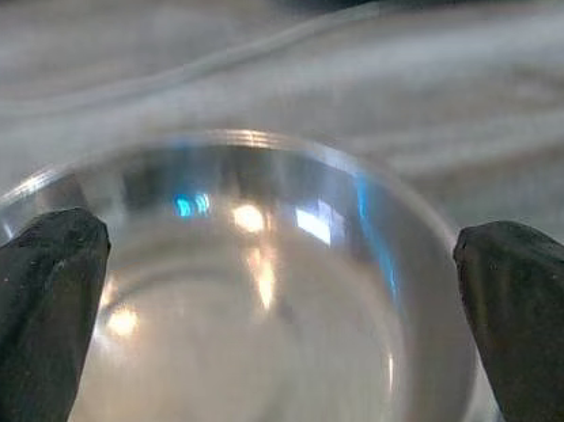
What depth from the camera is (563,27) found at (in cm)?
33.4

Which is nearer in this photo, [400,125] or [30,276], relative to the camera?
[30,276]

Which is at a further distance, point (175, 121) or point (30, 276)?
point (175, 121)

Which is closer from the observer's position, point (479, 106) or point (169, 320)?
point (169, 320)

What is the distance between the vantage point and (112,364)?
0.523ft

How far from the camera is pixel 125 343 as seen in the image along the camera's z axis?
165mm

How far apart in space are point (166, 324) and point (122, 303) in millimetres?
18

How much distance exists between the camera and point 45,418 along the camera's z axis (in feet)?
0.229

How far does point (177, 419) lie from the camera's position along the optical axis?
14.6cm

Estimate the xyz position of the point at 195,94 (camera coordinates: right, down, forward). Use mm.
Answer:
(-47, -63, 294)

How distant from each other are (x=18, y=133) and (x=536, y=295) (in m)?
0.258

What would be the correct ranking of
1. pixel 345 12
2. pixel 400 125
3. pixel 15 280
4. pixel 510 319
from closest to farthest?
pixel 15 280, pixel 510 319, pixel 400 125, pixel 345 12

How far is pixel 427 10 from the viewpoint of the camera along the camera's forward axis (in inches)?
14.32

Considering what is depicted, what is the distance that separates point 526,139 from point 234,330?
0.508 feet

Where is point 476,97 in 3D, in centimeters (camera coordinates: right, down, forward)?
(9.3, -5.5, 27.6)

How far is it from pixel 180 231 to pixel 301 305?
0.055m

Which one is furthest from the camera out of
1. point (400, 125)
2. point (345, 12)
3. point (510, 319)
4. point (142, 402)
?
point (345, 12)

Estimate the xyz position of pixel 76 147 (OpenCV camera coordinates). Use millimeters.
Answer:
(-97, -30, 255)

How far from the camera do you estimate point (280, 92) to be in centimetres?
29.1

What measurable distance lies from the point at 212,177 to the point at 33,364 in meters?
0.151

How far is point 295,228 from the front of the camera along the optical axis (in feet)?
0.650

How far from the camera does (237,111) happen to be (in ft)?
0.909
